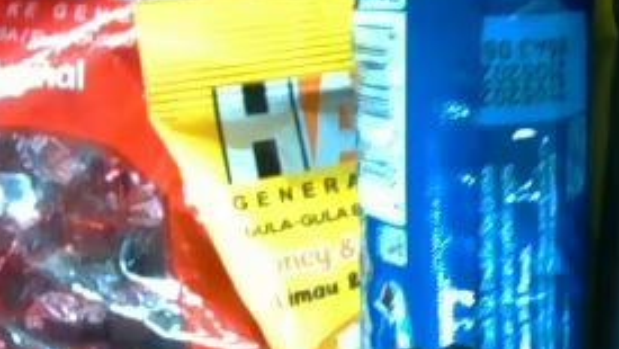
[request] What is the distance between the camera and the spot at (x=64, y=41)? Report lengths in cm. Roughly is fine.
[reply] 18
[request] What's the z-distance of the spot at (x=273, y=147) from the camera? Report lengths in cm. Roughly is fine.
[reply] 16
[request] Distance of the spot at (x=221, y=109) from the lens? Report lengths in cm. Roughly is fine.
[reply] 16
